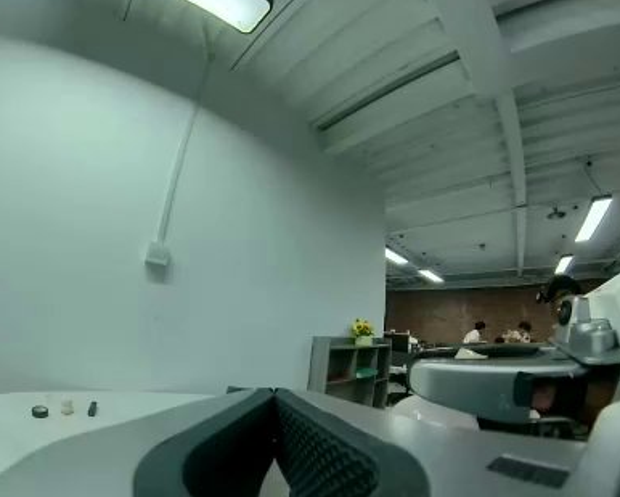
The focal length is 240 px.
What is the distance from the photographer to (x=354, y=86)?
155.0 cm

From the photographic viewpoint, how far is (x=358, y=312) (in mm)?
1913

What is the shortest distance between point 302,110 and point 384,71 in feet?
2.15

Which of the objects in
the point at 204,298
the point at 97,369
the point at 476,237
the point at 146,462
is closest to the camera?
the point at 146,462

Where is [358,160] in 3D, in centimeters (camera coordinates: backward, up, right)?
(-231.0, 85.3, 48.3)

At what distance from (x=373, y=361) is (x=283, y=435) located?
6.470 ft

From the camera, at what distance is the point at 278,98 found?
165.0 cm

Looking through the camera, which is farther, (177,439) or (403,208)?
(403,208)

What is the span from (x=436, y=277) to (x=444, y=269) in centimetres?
44.9

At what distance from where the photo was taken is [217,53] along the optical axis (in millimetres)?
1283

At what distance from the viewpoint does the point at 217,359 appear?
1.03 m

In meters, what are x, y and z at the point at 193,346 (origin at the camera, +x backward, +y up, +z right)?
(-0.957, -0.444, -0.518)

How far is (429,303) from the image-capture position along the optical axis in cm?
546.1

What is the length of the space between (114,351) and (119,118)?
105.2 centimetres

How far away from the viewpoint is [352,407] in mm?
91

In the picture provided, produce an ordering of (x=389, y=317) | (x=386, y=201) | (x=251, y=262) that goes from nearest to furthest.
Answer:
(x=251, y=262)
(x=386, y=201)
(x=389, y=317)

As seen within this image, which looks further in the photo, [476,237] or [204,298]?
[476,237]

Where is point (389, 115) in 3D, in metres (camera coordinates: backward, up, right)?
(-1.606, 0.935, 0.575)

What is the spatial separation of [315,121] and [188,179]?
3.992ft

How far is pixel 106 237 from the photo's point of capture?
2.525 ft

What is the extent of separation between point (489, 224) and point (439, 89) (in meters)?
2.50

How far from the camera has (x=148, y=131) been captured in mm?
951

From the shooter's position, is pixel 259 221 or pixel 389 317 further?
pixel 389 317
